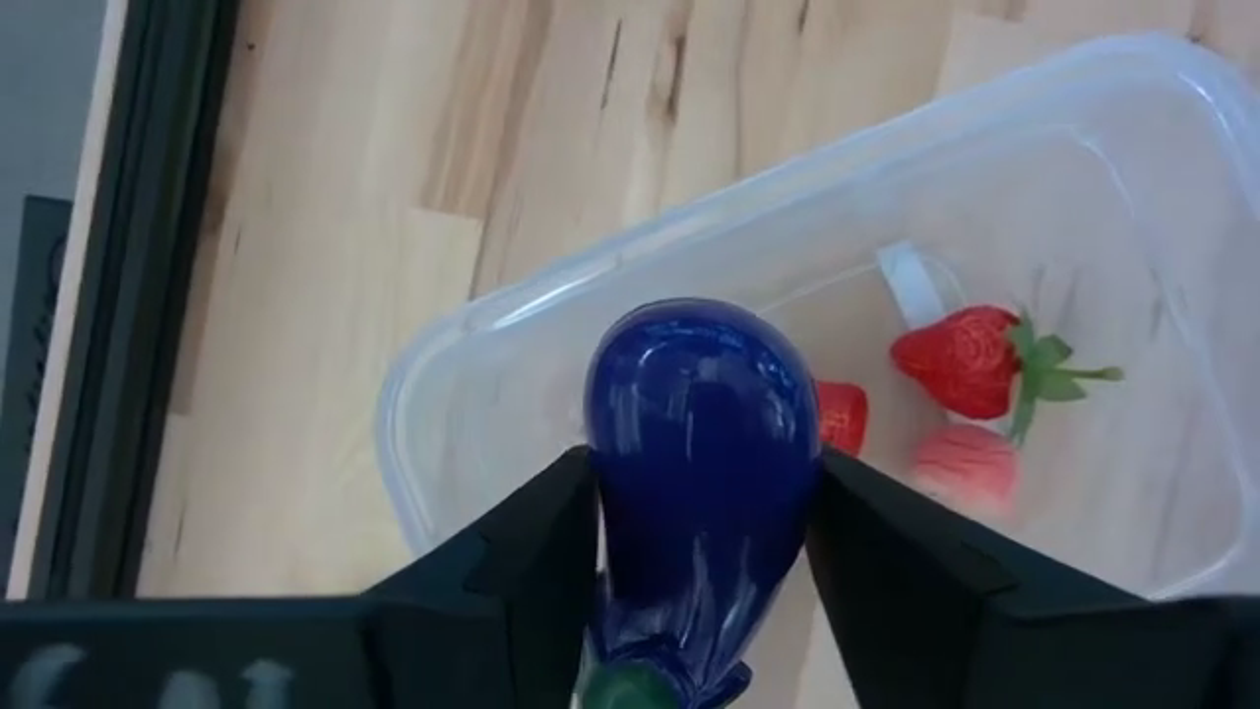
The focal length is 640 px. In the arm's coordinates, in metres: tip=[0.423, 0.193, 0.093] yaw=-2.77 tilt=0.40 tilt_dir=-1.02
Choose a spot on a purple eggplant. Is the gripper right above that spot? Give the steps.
Purple eggplant: at (701, 444)
Spot straight below the gripper: (695, 472)
Gap right in the image ≈ 0.000 m
Gap up in the image ≈ 0.006 m
Image right, in the arm's axes = (cos(yaw), sin(yaw)) = (cos(-2.77), sin(-2.77)) = (-0.932, -0.363)
Image up, in the arm's axes = (-sin(yaw), cos(yaw)) = (0.363, -0.932)
Move = gap right * image right + gap up * image up = 0.000 * (-0.932, -0.363) + 0.006 * (0.363, -0.932) = (0.002, -0.006) m
New position = tip + move = (0.423, 0.193) + (0.002, -0.006) = (0.425, 0.187) m
Length of the move = sqrt(0.002^2 + (-0.006)^2) = 0.006 m
Lined up (within 0.02 m)? 0.006 < 0.02, so yes
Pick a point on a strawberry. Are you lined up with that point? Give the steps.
Strawberry: at (969, 363)
Spot straight below the gripper: (695, 472)
Gap right in the image ≈ 0.076 m
Gap up in the image ≈ 0.021 m
Image right, in the arm's axes = (cos(yaw), sin(yaw)) = (cos(-2.77), sin(-2.77)) = (-0.932, -0.363)
Image up, in the arm's axes = (-sin(yaw), cos(yaw)) = (0.363, -0.932)
Move = gap right * image right + gap up * image up = 0.076 * (-0.932, -0.363) + 0.021 * (0.363, -0.932) = (-0.063, -0.047) m
New position = tip + move = (0.423, 0.193) + (-0.063, -0.047) = (0.360, 0.146) m
Length of the move = sqrt((-0.063)^2 + (-0.047)^2) = 0.079 m
Lined up (within 0.02 m)? 0.079 >= 0.02, so no
